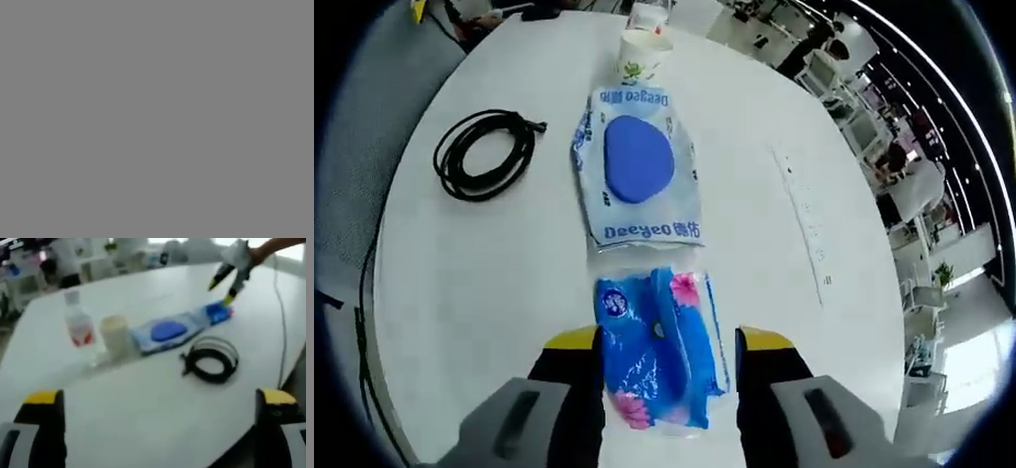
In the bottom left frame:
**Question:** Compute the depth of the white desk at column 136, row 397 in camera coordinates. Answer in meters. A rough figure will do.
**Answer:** 0.30 meters, roughly.

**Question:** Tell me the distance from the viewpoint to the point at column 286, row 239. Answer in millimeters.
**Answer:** Roughly 236 millimeters.

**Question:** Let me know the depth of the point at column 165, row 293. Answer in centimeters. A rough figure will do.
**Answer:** Its depth is about 74 centimeters.

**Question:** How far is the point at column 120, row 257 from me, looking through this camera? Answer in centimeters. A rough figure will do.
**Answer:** Roughly 273 centimeters from the viewpoint.

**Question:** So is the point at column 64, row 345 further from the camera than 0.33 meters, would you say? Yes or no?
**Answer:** Yes

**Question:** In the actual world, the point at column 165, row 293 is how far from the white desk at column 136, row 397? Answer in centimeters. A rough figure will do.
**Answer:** About 57 centimeters.

